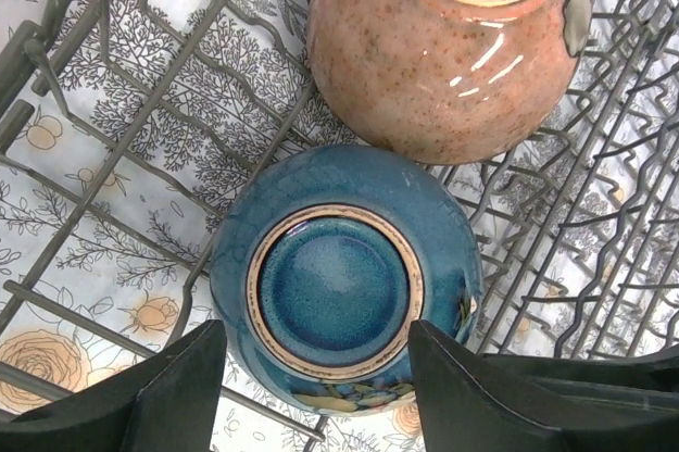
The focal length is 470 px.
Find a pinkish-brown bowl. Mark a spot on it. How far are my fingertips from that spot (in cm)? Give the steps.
Where the fingertips would meet: at (319, 324), depth ≈ 14.9 cm
Pinkish-brown bowl: at (443, 73), depth ≈ 17.4 cm
Ahead = object depth − fingertip depth = 17.4 − 14.9 = 2.5 cm
Right of the fingertips ≈ 4.6 cm
Down from the fingertips ≈ -9.1 cm
Total distance = √(ahead² + right² + down²) = √(2.5² + 4.6² + (-9.1)²) = 10.5 cm
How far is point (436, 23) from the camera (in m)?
0.164
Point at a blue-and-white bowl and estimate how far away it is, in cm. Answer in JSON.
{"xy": [348, 258], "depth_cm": 16.0}
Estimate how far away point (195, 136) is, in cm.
22.4
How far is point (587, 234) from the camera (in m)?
0.346
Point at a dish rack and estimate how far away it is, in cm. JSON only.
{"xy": [651, 87], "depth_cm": 34.7}
